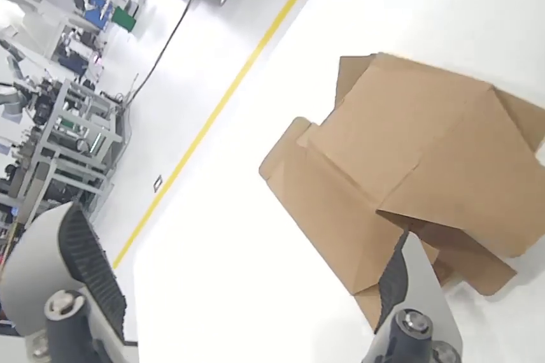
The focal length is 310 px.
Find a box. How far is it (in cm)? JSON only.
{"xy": [430, 151], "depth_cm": 15.0}
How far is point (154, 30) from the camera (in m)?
4.282
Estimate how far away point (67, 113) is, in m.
3.236
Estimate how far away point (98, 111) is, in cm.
390.9
